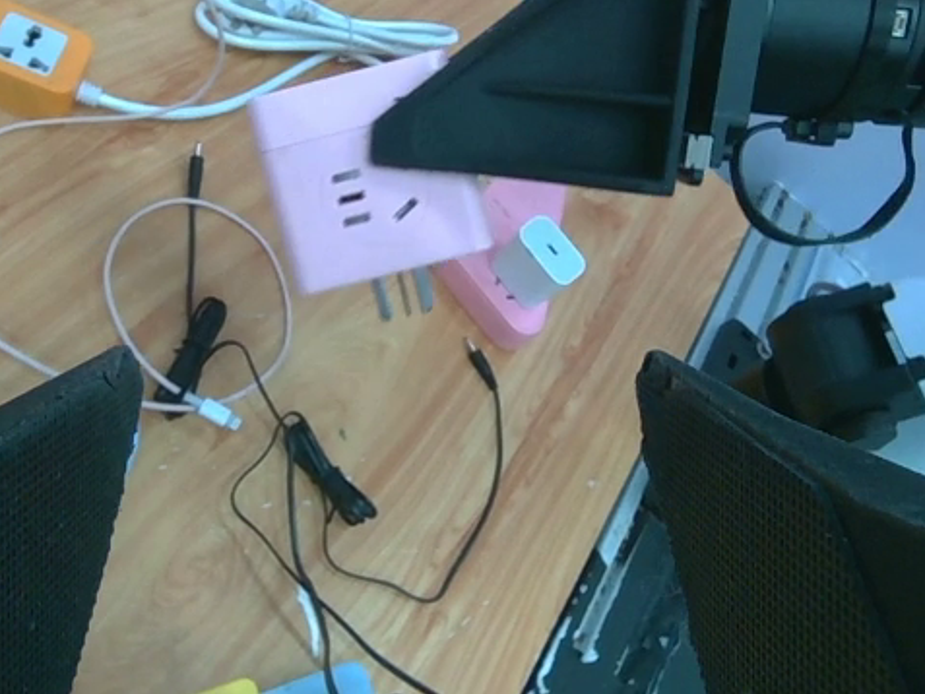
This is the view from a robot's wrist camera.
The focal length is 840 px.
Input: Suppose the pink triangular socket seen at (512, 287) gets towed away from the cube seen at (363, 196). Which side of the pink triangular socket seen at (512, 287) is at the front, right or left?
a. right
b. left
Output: a.
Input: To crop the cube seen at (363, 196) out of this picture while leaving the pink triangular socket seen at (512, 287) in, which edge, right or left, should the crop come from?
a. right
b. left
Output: b.
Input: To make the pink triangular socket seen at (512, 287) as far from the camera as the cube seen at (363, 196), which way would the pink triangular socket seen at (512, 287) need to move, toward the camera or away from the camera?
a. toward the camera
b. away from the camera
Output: a.
